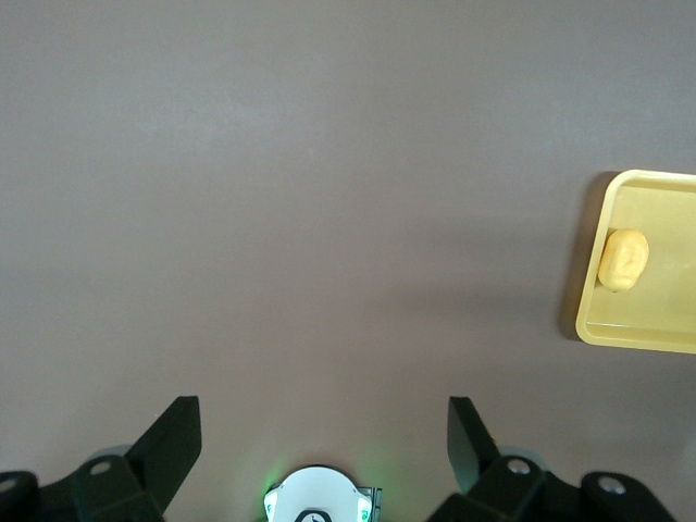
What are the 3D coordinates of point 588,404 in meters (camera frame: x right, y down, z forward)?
(0.385, 0.225, 0.678)

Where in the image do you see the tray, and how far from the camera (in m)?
(643,325), 0.650 m

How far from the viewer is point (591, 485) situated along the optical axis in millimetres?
97

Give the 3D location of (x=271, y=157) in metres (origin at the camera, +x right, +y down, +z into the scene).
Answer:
(-0.116, -0.157, 0.611)

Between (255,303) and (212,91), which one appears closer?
(212,91)

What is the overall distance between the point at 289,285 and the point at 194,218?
0.176 meters

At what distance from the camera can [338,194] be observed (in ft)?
2.031

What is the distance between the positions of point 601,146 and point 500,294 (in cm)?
25.2

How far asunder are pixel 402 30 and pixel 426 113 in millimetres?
113

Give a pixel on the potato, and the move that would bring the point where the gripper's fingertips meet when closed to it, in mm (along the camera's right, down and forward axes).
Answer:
(624, 259), offset (398, -71, 428)

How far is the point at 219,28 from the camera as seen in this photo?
22.59 inches

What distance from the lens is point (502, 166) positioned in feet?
1.976

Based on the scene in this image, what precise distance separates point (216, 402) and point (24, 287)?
14.14 inches

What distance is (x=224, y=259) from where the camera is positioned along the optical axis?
648 millimetres

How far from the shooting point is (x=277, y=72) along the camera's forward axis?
585 millimetres

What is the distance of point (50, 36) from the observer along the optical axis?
0.583 m

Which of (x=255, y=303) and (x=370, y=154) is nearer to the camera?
(x=370, y=154)

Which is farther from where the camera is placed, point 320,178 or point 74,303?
point 74,303

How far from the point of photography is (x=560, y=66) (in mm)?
570
